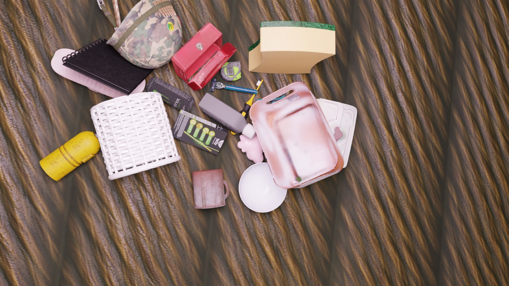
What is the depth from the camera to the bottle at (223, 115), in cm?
104.4
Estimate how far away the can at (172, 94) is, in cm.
104.9
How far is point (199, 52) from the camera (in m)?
0.976
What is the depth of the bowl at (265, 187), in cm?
108.7
